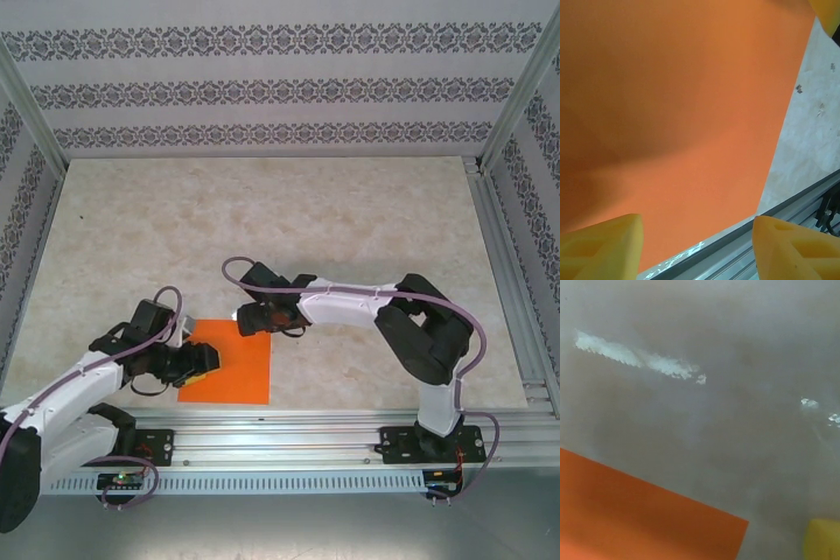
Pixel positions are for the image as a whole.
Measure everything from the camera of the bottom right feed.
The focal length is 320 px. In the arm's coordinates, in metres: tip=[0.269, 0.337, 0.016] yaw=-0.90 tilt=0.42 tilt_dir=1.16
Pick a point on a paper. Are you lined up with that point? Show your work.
Paper: pixel (581, 524)
Where the gripper would land: (685, 524)
Gap right in the picture ≈ -0.036 m
Gap up in the picture ≈ -0.003 m
Picture right, in the arm's axes = (cos(yaw), sin(yaw)) = (cos(-0.90), sin(-0.90)) = (0.622, -0.783)
Picture up, in the arm's axes = (-sin(yaw), cos(yaw)) = (0.783, 0.622)
Move = gap right × picture right + gap up × picture up = -0.036 × (0.622, -0.783) + (-0.003) × (0.783, 0.622) = (-0.025, 0.026) m
New position = tip + move = (0.269, 0.337) + (-0.025, 0.026) = (0.244, 0.363) m
Distance to move = √((-0.025)² + 0.026²) = 0.036 m
Lined up (within 0.02 m)? 0.036 ≥ 0.02, so no
